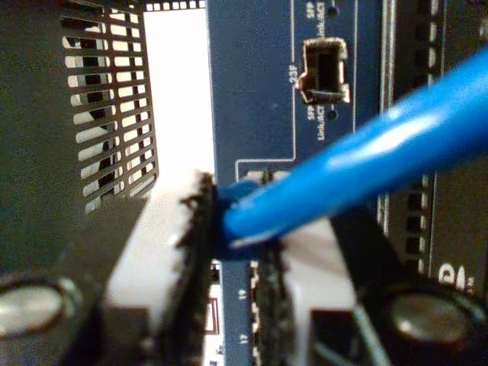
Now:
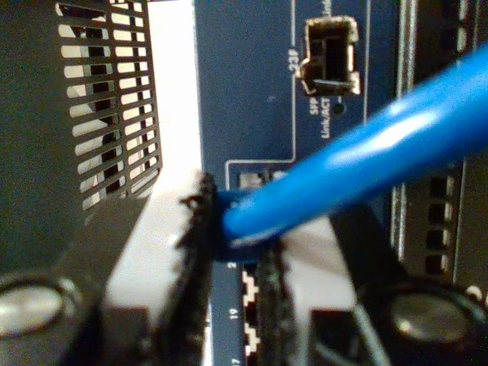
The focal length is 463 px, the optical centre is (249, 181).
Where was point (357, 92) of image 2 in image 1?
[348, 101]
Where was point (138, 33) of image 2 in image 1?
[134, 44]
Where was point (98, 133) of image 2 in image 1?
[99, 139]
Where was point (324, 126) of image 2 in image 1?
[320, 129]
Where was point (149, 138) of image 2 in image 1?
[146, 145]
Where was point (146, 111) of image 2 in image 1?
[143, 119]
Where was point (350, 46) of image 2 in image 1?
[341, 62]
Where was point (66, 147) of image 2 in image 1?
[70, 154]
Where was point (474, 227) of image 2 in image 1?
[446, 213]
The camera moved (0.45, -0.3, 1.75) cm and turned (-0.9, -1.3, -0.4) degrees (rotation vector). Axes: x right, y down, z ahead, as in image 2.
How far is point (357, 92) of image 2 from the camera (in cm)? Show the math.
In image 1: (348, 101)
Lens distortion: small
Without the rotation = (348, 101) rotated by (0.9, 1.3, 0.4) degrees = (360, 94)
Disparity in x = 360 - 357 = 3 px, too small to triangulate
Estimated depth ≈ 9.9 cm
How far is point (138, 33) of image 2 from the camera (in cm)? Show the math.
In image 1: (134, 44)
Lens distortion: small
Without the rotation = (134, 44) rotated by (0.9, 1.3, 0.4) degrees = (146, 36)
Disparity in x = 146 - 138 = 8 px, too small to triangulate
Estimated depth ≈ 45.9 cm
